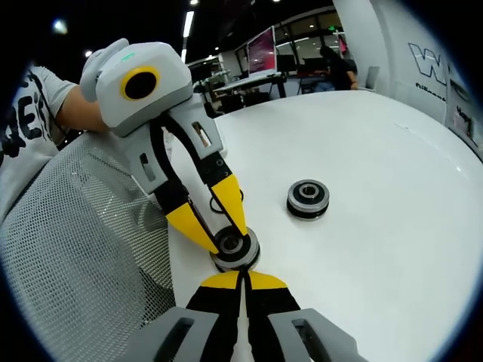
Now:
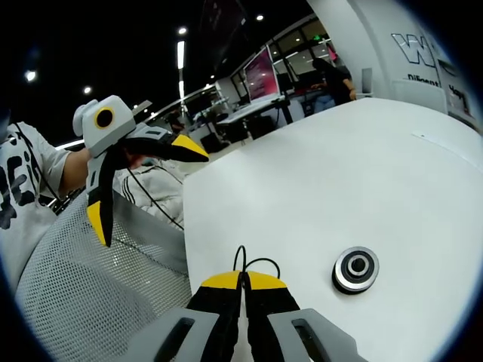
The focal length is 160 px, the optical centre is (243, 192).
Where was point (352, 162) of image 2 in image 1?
[326, 130]
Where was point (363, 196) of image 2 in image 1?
[328, 153]
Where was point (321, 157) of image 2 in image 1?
[300, 124]
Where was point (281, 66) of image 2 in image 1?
[288, 48]
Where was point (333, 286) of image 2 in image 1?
[288, 210]
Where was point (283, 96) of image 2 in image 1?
[279, 72]
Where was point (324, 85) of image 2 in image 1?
[328, 73]
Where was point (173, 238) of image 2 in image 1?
hidden
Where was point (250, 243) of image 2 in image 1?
hidden
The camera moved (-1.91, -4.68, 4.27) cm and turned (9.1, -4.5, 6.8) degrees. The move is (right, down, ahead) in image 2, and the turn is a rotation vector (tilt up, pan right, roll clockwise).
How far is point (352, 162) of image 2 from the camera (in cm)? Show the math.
Same point in image 1: (326, 130)
Lens distortion: too large to triangulate
Estimated depth ≈ 23.8 cm
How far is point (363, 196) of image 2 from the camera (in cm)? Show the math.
Same point in image 1: (328, 153)
Lens distortion: too large to triangulate
Estimated depth ≈ 17.2 cm
